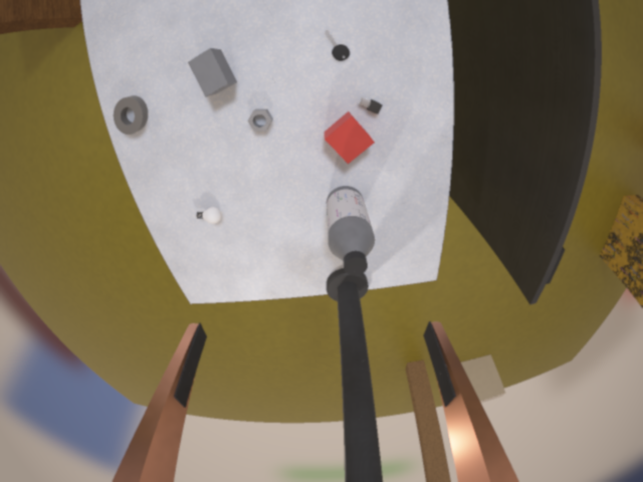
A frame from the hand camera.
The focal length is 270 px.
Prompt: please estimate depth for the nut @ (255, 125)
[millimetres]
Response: About 376 mm from the camera.

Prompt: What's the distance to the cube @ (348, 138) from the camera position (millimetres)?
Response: The camera is 354 mm from the cube @ (348, 138).

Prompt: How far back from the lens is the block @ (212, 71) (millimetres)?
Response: It's 296 mm away.

